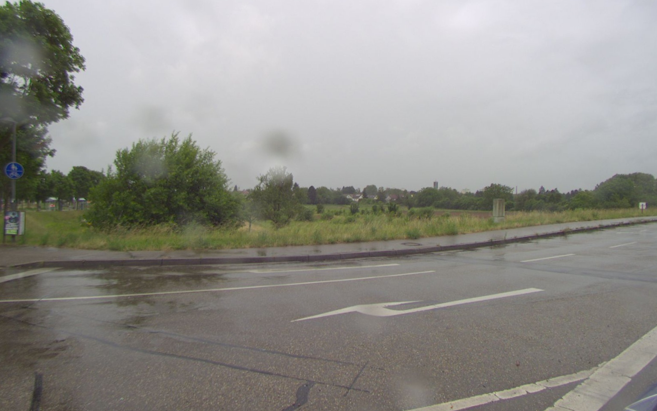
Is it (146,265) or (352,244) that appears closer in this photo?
(146,265)

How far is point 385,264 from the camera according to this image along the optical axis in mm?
10769

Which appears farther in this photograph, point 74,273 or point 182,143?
point 182,143

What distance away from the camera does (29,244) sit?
1473 centimetres

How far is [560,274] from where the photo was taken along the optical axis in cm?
932

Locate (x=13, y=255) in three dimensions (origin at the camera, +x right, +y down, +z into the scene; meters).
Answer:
(-9.05, 1.38, 11.62)

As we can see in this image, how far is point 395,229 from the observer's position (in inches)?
707

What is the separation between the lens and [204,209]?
2113 centimetres

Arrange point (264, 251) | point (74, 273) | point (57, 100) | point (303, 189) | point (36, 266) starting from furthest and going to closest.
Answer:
1. point (303, 189)
2. point (57, 100)
3. point (264, 251)
4. point (36, 266)
5. point (74, 273)

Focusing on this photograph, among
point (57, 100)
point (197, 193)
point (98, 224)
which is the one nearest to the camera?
point (57, 100)

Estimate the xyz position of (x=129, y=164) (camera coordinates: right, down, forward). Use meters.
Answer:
(-10.46, -2.06, 21.61)

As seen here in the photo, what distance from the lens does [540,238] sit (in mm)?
18855

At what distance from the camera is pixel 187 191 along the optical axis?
73.6 feet

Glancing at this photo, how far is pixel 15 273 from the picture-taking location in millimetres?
9164

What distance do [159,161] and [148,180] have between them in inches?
75.7

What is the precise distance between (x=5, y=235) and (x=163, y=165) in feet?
23.4

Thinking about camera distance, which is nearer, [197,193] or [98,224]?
[98,224]

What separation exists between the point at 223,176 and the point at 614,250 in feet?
63.8

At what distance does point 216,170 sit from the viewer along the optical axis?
23299mm

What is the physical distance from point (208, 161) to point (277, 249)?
41.5 feet

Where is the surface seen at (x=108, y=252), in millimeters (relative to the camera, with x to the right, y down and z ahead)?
(-6488, 1335, 12114)

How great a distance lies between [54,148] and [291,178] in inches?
1121

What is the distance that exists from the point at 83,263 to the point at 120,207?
1049cm
